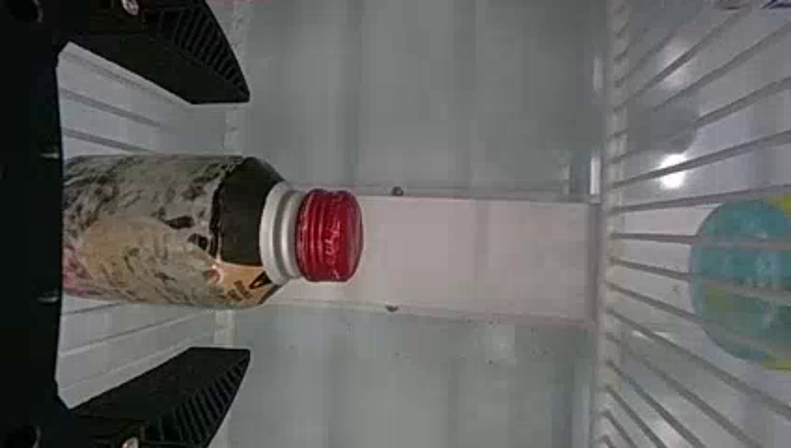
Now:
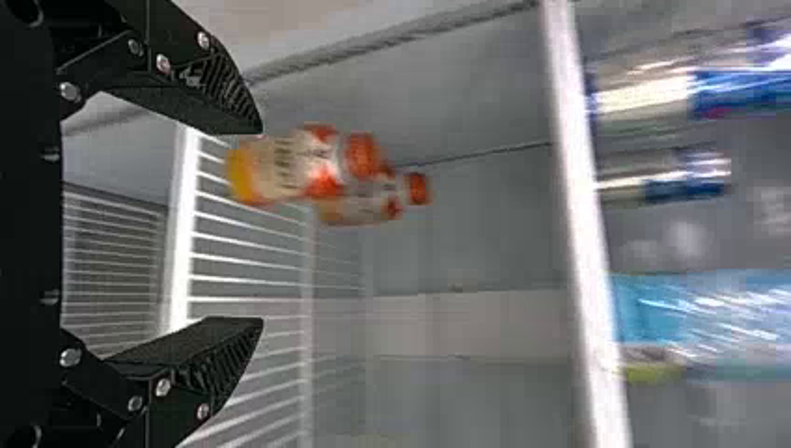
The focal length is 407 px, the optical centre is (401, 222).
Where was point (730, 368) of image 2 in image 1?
out of view
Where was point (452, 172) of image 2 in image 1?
out of view
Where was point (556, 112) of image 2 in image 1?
out of view
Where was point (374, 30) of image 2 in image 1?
out of view
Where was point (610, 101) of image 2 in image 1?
out of view
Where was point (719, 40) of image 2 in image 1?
out of view
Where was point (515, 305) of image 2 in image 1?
[502, 226]
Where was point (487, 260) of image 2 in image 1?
[460, 143]
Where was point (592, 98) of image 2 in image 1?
out of view
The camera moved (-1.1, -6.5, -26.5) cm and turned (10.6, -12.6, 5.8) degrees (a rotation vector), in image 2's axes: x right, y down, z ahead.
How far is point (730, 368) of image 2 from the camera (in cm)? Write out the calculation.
Same point in image 1: out of view, so can't triangulate
Depth by eye ≈ 22.0 cm
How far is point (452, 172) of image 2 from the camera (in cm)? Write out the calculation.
Same point in image 1: out of view, so can't triangulate
Depth by eye ≈ 60.4 cm
